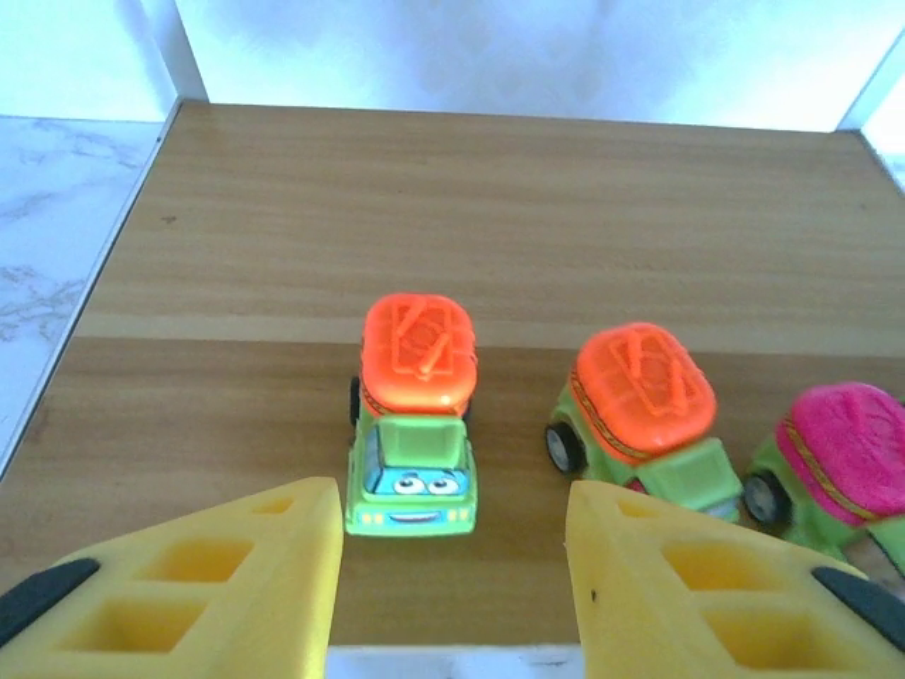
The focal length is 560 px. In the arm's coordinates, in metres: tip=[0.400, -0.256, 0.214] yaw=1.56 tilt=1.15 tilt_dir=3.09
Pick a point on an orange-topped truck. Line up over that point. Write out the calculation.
Orange-topped truck: pixel (413, 425)
Spot straight below the gripper: (441, 567)
Gap right in the picture ≈ -0.008 m
Gap up in the picture ≈ 0.020 m
Picture right, in the arm's axes = (cos(yaw), sin(yaw)) = (cos(1.56), sin(1.56)) = (0.011, 1.000)
Picture up, in the arm's axes = (-sin(yaw), cos(yaw)) = (-1.000, 0.011)
Move = gap right · picture right + gap up · picture up = -0.008 · (0.011, 1.000) + 0.020 · (-1.000, 0.011) = (-0.020, -0.008) m
New position = tip + move = (0.400, -0.256) + (-0.020, -0.008) = (0.380, -0.264) m
Length of the move = √((-0.020)² + (-0.008)²) = 0.022 m
Lined up already (within 0.02 m)? 0.022 ≥ 0.02, so no
